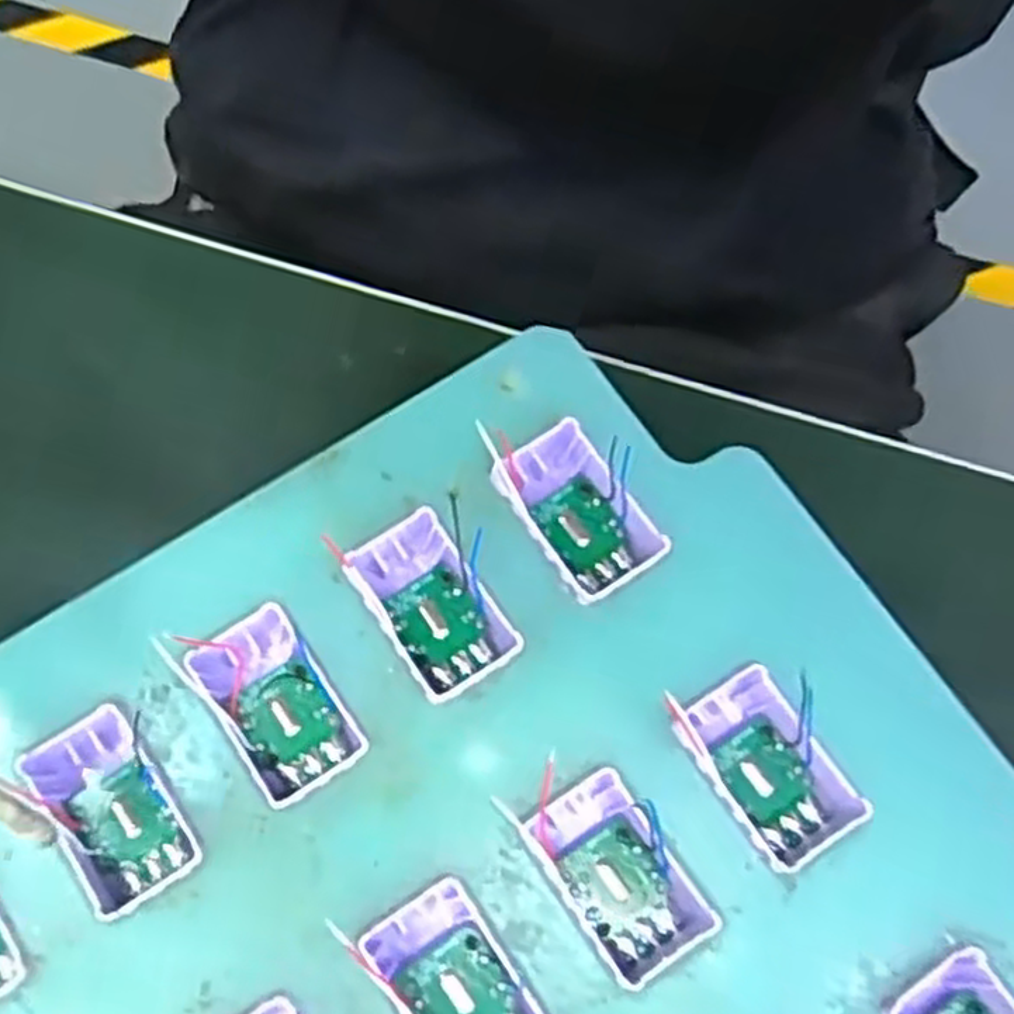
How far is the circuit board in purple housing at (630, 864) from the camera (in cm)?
16.7
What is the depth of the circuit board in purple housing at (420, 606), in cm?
17.9
